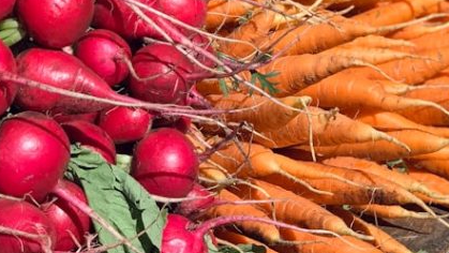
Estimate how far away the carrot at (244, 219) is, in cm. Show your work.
Edges: (212, 205), (280, 237)
Real size ≈ 3.8 cm
Size in pixels = √((280 − 212)² + (237 − 205)²) = 75 px
Focal length ≈ 1100 px
Distance from the camera = focal length × real size ÷ size in pixels = 1100 × 3.8 ÷ 75 = 55.7 cm
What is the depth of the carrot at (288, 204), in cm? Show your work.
Edges: (240, 186), (354, 235)
Real size ≈ 6.5 cm
Size in pixels = √((354 − 240)² + (235 − 186)²) = 124 px
Distance from the camera = focal length × real size ÷ size in pixels = 1100 × 6.5 ÷ 124 = 57.7 cm
